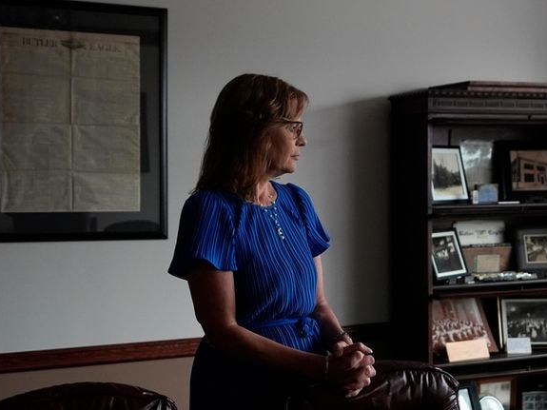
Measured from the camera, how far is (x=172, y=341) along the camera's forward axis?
2.60 metres

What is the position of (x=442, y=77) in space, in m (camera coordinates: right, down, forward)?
(0.76, -0.57, 3.01)

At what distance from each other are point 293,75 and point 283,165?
1268 millimetres

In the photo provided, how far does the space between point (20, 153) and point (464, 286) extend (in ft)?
6.04

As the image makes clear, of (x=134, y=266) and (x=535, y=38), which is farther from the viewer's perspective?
(x=535, y=38)

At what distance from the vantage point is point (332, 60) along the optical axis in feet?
9.26

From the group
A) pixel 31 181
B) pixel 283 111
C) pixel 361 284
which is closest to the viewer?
pixel 283 111

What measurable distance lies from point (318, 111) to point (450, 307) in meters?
1.03

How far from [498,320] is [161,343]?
1.51 m

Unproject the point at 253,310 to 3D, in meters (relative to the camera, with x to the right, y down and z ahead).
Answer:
(-0.05, 0.24, 1.53)

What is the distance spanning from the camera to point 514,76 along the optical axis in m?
3.16

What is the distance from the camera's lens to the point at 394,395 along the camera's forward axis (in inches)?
62.4

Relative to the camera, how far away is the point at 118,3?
2462mm

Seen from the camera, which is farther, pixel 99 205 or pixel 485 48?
pixel 485 48

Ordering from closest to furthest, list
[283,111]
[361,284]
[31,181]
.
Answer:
1. [283,111]
2. [31,181]
3. [361,284]

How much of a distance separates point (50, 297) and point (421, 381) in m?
1.44

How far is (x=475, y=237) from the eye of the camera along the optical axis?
3.00 metres

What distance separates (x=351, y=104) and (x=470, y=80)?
2.01 feet

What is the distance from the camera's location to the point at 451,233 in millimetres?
2900

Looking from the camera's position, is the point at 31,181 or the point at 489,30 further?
the point at 489,30

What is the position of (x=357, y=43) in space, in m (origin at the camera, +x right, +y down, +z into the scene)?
(0.36, -0.69, 2.86)

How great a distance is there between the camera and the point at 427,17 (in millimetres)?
2976

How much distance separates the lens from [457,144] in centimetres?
297
